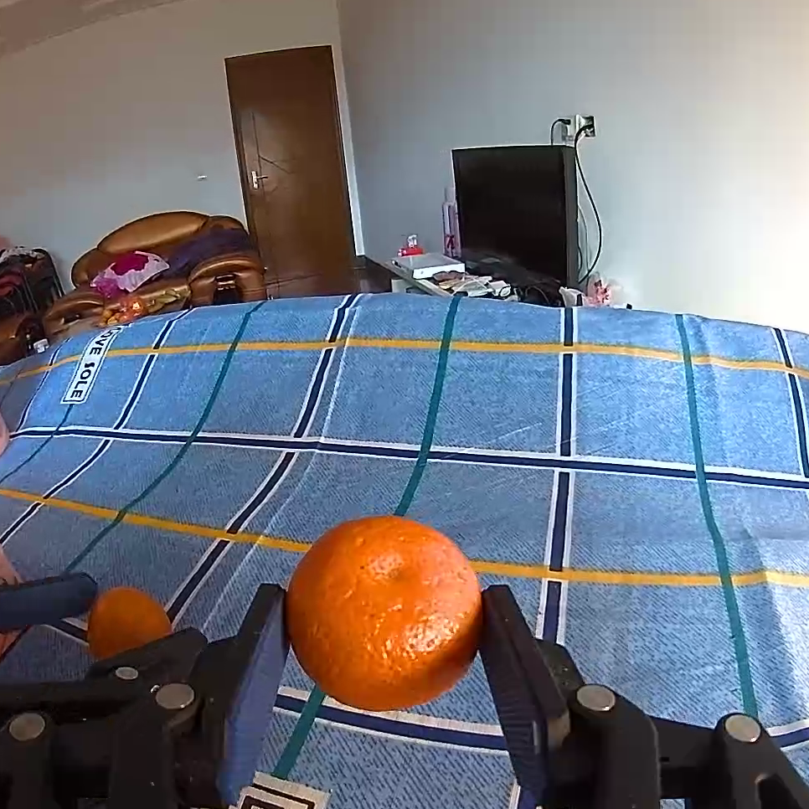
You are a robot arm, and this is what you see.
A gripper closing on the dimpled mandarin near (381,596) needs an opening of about 4.2 cm.
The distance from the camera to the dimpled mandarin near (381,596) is 10.3 cm.
